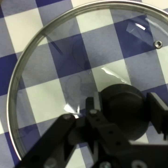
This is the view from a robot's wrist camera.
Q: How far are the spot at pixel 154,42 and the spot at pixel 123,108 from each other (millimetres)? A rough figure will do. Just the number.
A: 97
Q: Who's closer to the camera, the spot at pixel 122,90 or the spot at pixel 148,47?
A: spot at pixel 122,90
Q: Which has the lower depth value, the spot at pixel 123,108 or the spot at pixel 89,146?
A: spot at pixel 89,146
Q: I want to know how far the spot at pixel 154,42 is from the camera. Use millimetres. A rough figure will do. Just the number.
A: 197
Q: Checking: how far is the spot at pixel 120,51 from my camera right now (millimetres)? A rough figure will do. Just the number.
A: 199
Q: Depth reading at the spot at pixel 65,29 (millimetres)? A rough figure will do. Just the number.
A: 200
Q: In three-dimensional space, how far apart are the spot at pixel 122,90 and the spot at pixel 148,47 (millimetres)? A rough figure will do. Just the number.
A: 75
